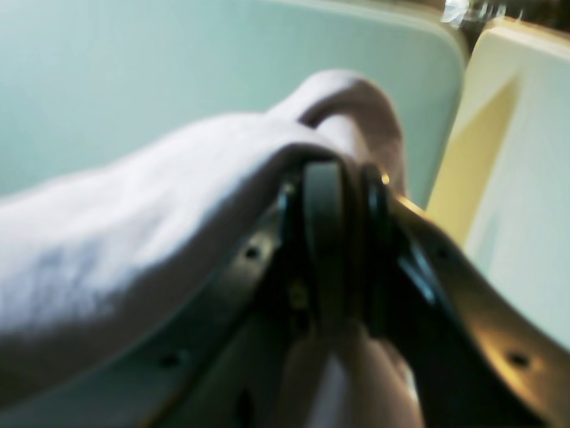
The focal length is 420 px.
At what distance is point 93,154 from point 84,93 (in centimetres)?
7.1

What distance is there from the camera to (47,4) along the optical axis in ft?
1.569

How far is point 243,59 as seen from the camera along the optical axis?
454 millimetres

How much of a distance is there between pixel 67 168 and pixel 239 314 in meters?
0.552

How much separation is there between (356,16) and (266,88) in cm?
12.0

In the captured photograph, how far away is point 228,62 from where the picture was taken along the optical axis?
459 mm

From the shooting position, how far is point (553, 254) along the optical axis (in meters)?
0.348

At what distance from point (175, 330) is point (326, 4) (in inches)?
16.69

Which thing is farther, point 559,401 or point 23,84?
point 23,84

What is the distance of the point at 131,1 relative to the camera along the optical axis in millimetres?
458

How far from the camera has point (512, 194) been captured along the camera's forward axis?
0.410 meters

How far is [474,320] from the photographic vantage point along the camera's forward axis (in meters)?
0.060

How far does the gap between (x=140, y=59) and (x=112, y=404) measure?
0.486m

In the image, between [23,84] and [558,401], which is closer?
[558,401]

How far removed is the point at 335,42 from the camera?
0.427 meters

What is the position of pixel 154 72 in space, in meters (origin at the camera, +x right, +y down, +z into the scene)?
(-0.139, -0.155, 0.481)

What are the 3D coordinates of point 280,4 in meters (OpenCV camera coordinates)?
(-0.003, -0.211, 0.426)

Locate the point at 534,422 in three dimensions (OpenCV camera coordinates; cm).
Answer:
(2.9, 2.4, 4.4)

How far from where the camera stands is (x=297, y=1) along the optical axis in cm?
42.2

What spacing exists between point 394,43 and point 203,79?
8.25 inches

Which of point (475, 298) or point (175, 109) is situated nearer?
point (475, 298)
